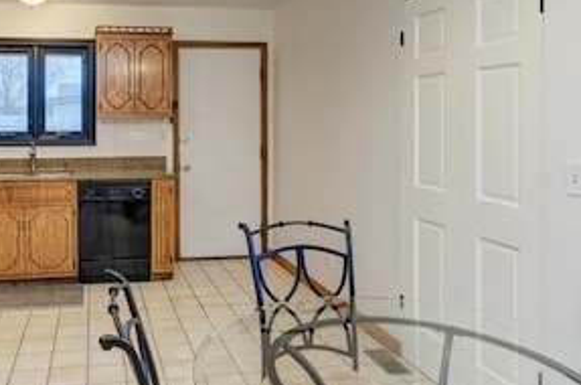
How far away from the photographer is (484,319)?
2.49 meters

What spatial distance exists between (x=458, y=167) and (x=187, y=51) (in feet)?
9.72

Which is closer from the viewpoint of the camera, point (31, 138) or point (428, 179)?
point (428, 179)

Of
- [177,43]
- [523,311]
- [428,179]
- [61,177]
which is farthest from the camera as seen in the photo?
[177,43]

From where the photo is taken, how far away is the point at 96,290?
4207mm

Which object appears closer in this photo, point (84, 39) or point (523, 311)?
point (523, 311)

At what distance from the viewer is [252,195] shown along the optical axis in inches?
212

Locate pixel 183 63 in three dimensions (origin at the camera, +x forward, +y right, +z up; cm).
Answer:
(498, -102, 121)

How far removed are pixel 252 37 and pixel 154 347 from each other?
120 inches

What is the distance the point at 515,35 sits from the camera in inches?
98.2

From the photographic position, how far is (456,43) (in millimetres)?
2814

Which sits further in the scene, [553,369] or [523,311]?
[523,311]

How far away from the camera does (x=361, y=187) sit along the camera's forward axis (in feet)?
12.4

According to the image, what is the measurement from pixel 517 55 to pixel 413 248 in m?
1.18

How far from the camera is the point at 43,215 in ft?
13.6

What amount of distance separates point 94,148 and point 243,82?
5.11 ft

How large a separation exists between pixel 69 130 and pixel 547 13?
147 inches

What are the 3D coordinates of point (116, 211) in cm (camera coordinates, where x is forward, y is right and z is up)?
(435, -143, -16)

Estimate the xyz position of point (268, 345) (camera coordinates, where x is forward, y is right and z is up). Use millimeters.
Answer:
(2121, -107, -540)

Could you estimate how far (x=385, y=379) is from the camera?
2251 millimetres

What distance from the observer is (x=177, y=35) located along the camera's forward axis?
16.1 feet

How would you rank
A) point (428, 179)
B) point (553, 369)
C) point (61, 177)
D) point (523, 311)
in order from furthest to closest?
point (61, 177) → point (428, 179) → point (523, 311) → point (553, 369)

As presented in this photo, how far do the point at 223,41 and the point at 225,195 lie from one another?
4.80ft
